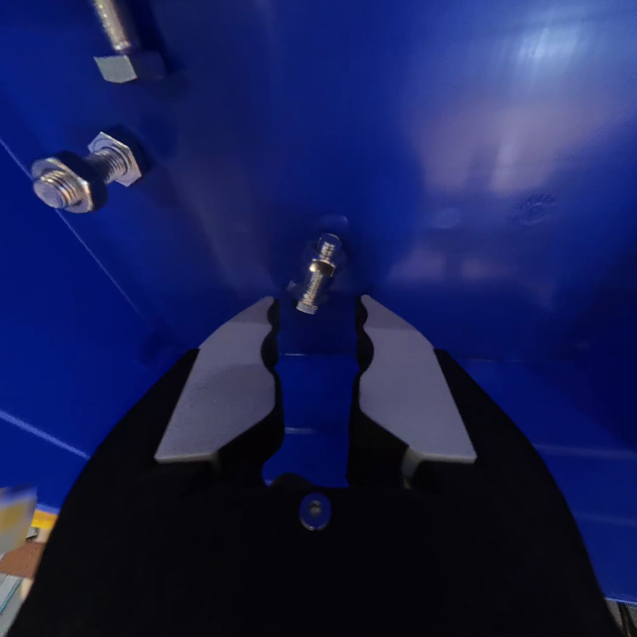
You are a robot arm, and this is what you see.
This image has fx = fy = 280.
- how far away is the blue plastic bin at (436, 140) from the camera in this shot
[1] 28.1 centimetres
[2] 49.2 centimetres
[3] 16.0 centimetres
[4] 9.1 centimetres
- 4
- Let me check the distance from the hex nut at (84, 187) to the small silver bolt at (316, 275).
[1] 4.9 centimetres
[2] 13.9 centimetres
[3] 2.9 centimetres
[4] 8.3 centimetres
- 4
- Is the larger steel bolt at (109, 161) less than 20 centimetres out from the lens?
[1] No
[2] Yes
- 2
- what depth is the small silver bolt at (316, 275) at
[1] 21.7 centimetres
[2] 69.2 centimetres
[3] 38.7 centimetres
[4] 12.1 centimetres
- 4
